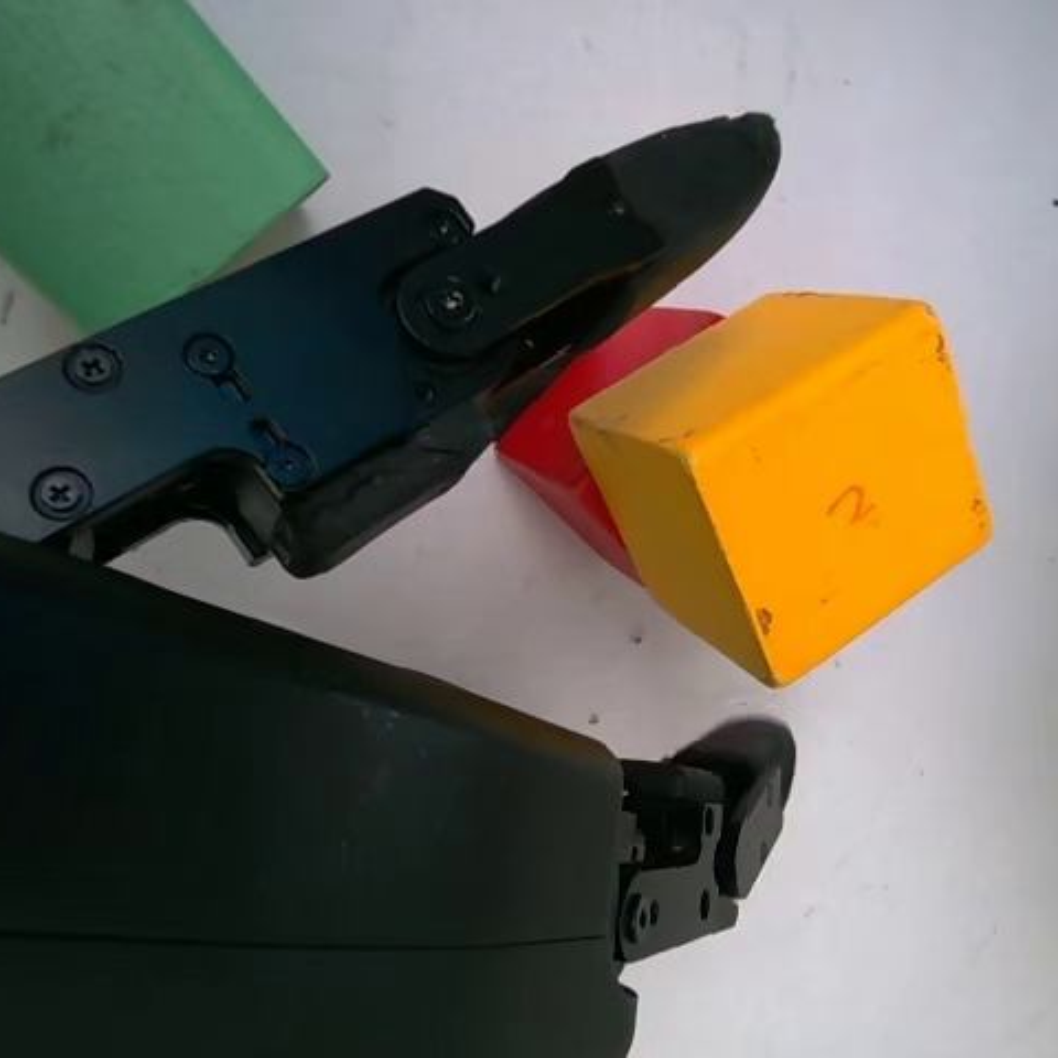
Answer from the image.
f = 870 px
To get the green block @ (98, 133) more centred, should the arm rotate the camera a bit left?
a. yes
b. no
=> a
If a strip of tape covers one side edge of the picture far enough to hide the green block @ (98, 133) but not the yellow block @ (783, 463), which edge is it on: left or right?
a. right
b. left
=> b
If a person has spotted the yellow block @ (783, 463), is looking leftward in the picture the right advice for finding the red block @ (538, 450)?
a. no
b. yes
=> b
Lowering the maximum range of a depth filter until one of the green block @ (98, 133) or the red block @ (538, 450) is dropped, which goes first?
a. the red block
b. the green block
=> a
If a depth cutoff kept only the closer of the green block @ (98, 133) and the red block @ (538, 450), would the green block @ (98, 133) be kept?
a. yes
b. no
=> a
